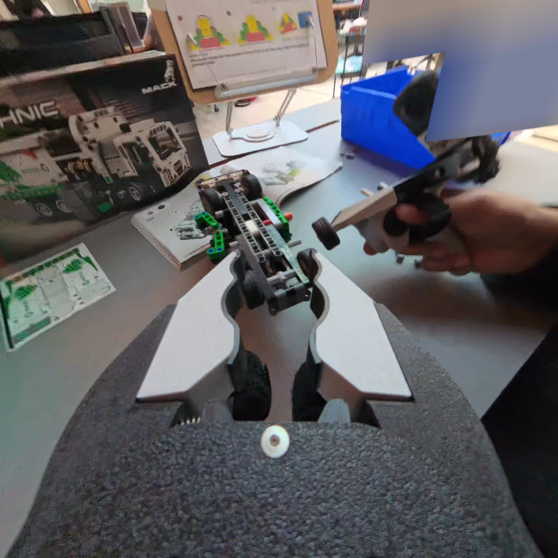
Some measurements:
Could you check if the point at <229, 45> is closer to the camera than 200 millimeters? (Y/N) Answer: N
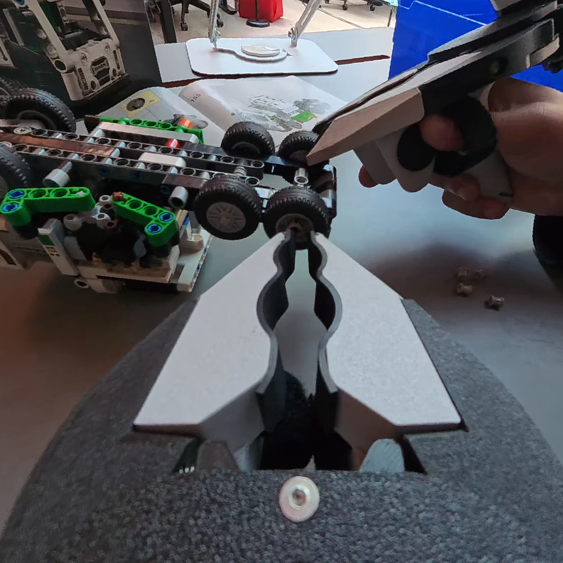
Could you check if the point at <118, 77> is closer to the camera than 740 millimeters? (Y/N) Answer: Y
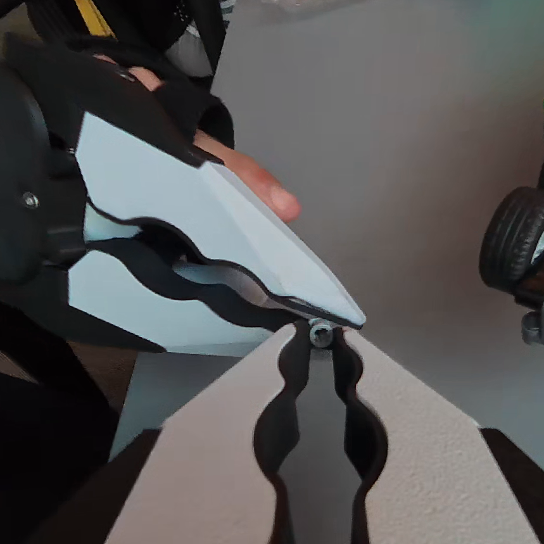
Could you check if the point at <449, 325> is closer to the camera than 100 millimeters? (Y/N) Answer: N
